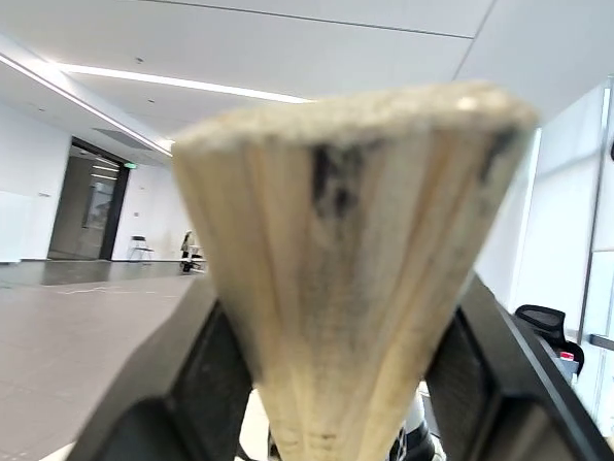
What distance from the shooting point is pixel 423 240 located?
53 mm

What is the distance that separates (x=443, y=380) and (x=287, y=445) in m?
0.050

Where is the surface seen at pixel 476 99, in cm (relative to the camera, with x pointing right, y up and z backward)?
(2.5, 1.9, -4.6)

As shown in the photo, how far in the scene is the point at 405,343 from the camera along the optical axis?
6.3 centimetres

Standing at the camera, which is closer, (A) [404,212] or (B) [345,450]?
(A) [404,212]

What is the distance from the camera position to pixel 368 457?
0.281ft

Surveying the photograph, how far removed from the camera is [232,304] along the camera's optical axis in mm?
63

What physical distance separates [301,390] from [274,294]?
0.094 feet

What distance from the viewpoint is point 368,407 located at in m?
0.073

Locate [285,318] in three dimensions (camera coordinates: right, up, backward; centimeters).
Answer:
(-0.4, -1.7, -6.1)

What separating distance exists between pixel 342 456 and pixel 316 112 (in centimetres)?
8.9

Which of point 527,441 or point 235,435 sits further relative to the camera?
point 235,435

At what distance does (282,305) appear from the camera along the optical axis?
0.196 ft

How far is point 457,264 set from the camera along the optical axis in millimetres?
55

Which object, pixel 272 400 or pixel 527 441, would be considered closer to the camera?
pixel 527 441

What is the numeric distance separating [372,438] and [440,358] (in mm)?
35

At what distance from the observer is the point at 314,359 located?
0.065 metres

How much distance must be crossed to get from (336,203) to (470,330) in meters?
0.036

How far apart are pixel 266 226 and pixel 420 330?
0.122ft

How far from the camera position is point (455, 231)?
0.052 m

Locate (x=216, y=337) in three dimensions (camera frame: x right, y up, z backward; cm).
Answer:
(-1.7, -2.1, -6.0)
